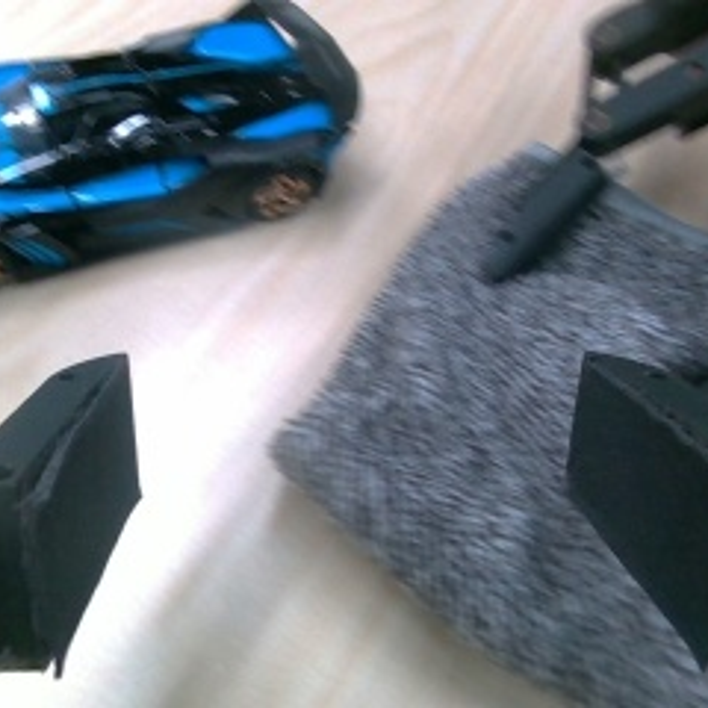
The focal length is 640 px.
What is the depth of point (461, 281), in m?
0.180
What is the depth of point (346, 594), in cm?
14.9
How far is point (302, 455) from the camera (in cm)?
14.2
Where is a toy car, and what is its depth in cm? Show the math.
Pixel: (22, 169)
Endpoints: (68, 61), (116, 252)
Apparent span = √((116 − 68)² + (252 − 61)²) = 197 px
Real span ≈ 5.4 cm
Depth = focal length × real span / apparent span = 640 × 5.4 / 197 = 17.5 cm
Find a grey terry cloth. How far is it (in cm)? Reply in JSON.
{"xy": [426, 441], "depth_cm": 14.2}
